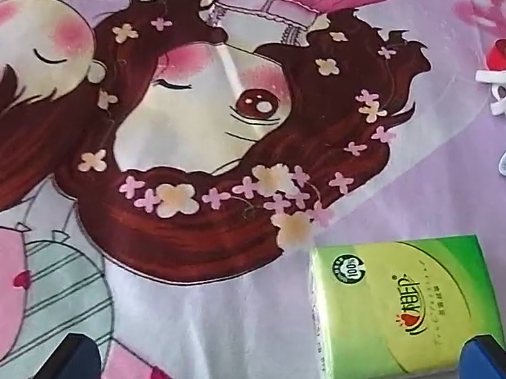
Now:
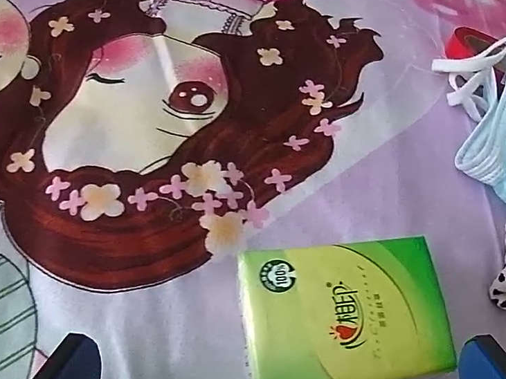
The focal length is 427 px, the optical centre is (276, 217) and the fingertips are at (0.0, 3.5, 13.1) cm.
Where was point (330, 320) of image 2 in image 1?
[396, 309]
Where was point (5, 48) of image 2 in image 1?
[70, 52]
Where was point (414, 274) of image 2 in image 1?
[468, 268]
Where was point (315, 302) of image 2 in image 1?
[382, 293]
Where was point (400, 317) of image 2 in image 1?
[457, 306]
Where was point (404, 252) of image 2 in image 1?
[459, 249]
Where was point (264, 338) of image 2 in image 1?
[337, 326]
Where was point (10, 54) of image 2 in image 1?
[75, 58]
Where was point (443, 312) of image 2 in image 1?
[494, 303]
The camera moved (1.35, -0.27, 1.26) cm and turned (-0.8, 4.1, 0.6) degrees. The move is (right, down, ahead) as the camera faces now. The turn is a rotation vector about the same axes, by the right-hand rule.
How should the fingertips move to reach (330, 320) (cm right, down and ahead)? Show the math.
Same point in image 1: (396, 309)
Lens distortion: too large to triangulate
Depth ~ 12.0 cm
Right of the camera = (x - centre x) * depth / focal length = (330 - 276) * 12.0 / 427 = 1.5 cm
Down from the camera = (y - centre y) * depth / focal length = (320 - 217) * 12.0 / 427 = 2.9 cm
Offset = (right, down, depth) - fingertips = (1.5, 2.9, 12.0) - (0.0, 3.5, 13.1) = (1.5, -0.6, -1.1) cm
If I closed now, would that point be between the fingertips? yes
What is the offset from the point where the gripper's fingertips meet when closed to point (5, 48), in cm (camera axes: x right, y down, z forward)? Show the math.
Same point in image 1: (70, 52)
Lens distortion: too large to triangulate
Depth ~ 16.4 cm
Right of the camera ~ -13.1 cm
Down from the camera ~ -8.2 cm
Offset = (right, down, depth) - fingertips = (-13.1, -8.2, 16.4) - (0.0, 3.5, 13.1) = (-13.1, -11.7, 3.3) cm
If I closed now, would that point be between the fingertips? no
